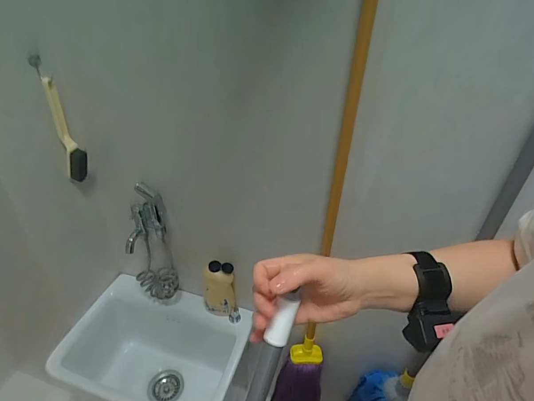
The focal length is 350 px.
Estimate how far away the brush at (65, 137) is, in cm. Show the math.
Opposite edges: (51, 78), (81, 182)
Real size parallel to the image plane ≈ 23.2 cm
Apparent size = √((81 − 51)² + (182 − 78)²) = 108 px
Distance = focal length × real size ÷ apparent size = 350 × 23.2 ÷ 108 = 75.2 cm
